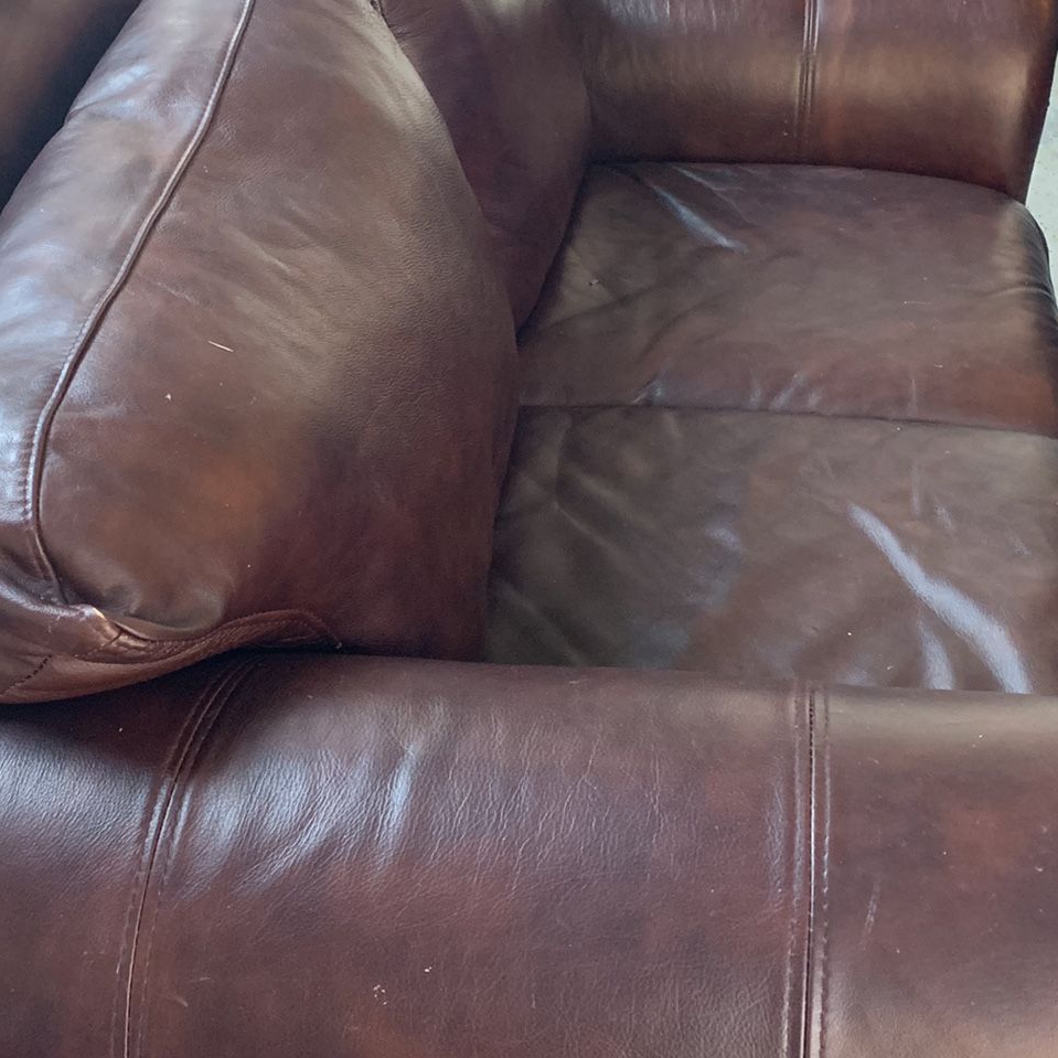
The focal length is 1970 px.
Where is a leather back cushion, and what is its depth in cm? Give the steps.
Location: (218, 360)
Opposite edges: (78, 691), (364, 4)
Span in pixels = sqrt((364 - 78)**2 + (691 - 4)**2) = 744 px
Real span ~ 54.9 cm
Depth = focal length * real span / span in pixels = 1970 * 54.9 / 744 = 145.4 cm
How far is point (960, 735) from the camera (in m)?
1.311
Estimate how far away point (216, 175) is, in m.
1.501
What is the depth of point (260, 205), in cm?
150.6
